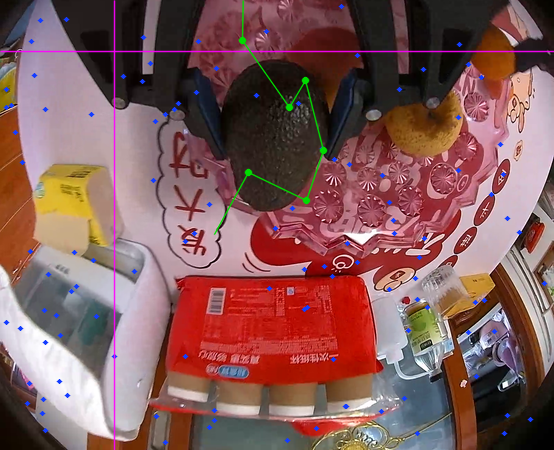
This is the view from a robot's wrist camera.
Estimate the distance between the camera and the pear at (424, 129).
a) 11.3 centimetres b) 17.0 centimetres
a)
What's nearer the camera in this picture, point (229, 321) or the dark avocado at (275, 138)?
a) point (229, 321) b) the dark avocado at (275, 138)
b)
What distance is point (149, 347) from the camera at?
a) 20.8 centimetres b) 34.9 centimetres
a)
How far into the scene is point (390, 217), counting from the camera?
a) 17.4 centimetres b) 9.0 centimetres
a)
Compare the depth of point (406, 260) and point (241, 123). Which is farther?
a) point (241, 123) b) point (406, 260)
b)
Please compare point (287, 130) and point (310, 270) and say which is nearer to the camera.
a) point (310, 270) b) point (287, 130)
b)
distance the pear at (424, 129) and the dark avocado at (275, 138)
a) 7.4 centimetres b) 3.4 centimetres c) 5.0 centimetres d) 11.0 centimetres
d)
